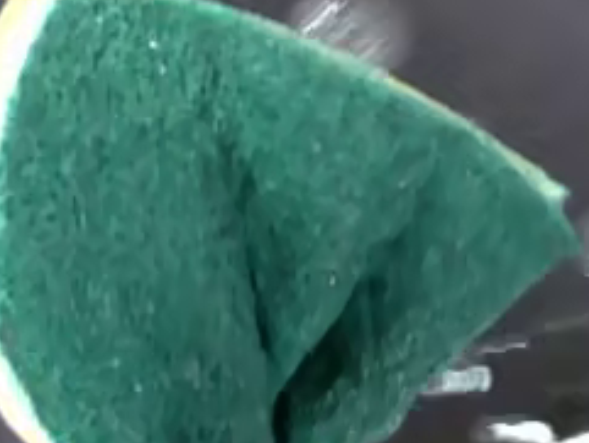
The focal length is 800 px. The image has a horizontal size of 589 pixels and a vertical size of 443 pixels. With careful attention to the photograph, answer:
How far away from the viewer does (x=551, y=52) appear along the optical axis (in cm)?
12.3

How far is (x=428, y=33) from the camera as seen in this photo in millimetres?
118

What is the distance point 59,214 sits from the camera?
0.10m

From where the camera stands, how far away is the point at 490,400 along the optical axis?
5.20 inches

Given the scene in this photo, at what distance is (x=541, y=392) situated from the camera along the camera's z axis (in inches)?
5.27

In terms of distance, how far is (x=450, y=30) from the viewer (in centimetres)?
11.9

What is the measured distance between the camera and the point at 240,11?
11.2cm

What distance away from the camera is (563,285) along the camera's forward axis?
0.13 meters

